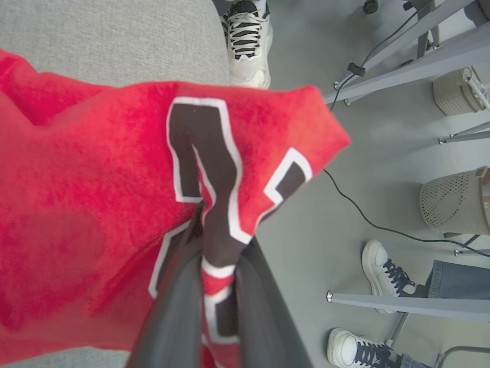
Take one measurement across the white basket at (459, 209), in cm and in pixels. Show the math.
True size ≈ 24.5 cm
Edges: (451, 175), (465, 233)
Apparent size = sqrt((465 - 451)^2 + (233 - 175)^2) = 60 px
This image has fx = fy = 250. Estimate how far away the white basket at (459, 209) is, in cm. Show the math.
Distance from the camera = focal length * true size / apparent size = 250 * 24.5 / 60 = 102.1 cm
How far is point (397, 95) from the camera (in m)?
1.231
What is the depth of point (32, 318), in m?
0.133
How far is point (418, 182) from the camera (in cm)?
121.4
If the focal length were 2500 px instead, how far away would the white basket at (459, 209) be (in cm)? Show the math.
Distance from the camera = focal length * true size / apparent size = 2500 * 24.5 / 60 = 1020.8 cm
